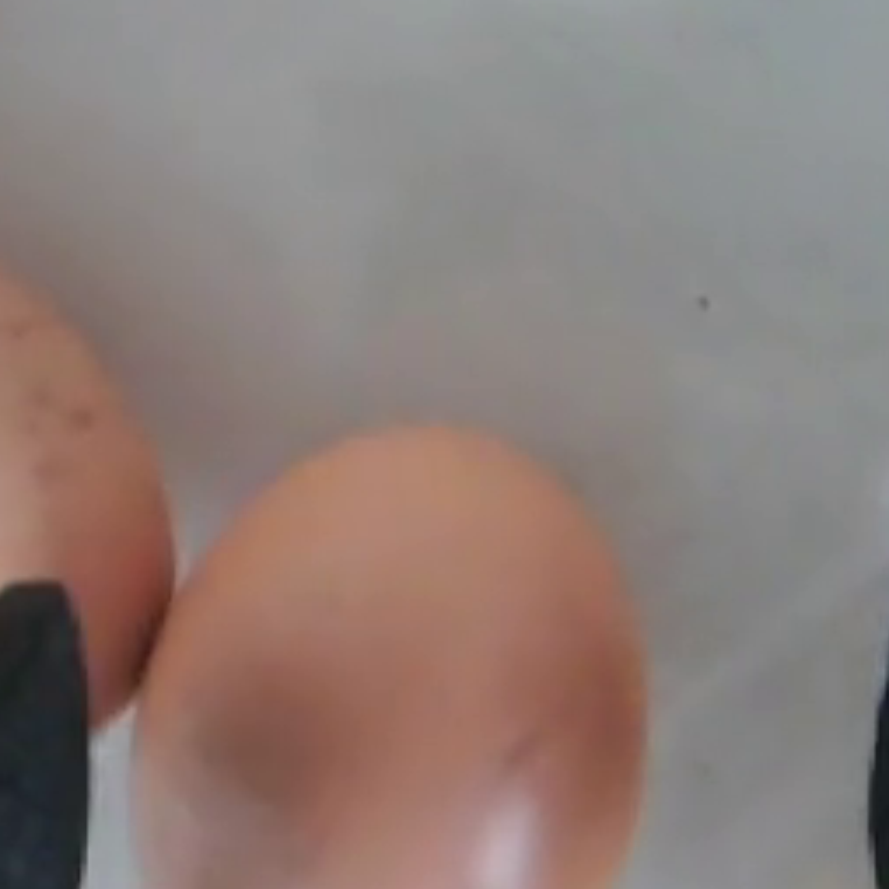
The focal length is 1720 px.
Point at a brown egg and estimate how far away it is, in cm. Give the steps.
Location: (393, 698)
Opposite edges: (138, 750), (642, 750)
Apparent size = 642 − 138 = 504 px
Actual size ≈ 4.0 cm
Depth = focal length × actual size ÷ apparent size = 1720 × 4.0 ÷ 504 = 13.7 cm
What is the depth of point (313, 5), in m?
0.16
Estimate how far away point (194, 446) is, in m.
0.17
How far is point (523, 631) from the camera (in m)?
0.13
